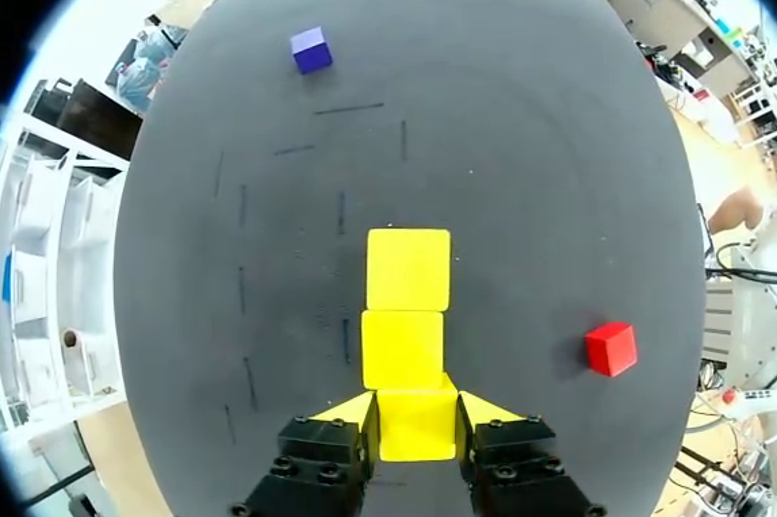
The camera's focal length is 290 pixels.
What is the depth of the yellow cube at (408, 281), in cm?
10.7
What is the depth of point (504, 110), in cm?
19.6
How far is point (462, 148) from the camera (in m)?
0.194
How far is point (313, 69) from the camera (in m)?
0.191
